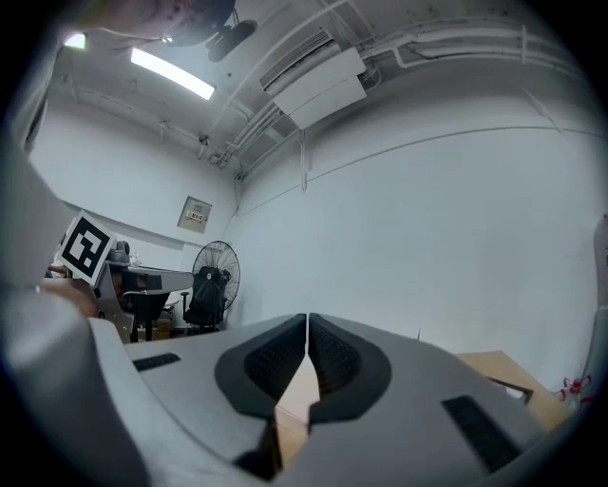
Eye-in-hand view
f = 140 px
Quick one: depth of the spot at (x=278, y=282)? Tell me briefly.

Around 1.36 m.

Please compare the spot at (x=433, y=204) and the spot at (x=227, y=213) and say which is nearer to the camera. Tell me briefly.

The closer one is the spot at (x=433, y=204).

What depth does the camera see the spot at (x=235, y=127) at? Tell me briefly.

I'd estimate 1.79 m.

